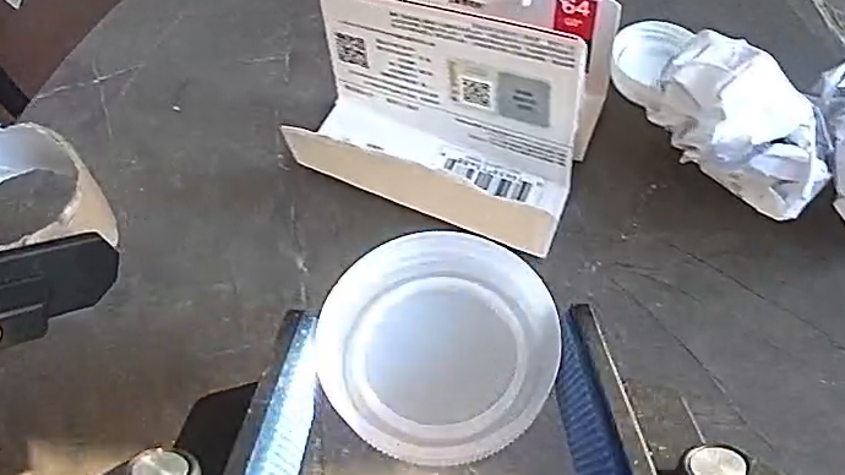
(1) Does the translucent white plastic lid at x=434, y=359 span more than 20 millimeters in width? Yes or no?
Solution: yes
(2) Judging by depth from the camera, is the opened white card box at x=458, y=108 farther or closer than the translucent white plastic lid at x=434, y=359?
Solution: farther
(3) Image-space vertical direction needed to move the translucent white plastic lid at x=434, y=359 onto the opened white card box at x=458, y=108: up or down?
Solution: up
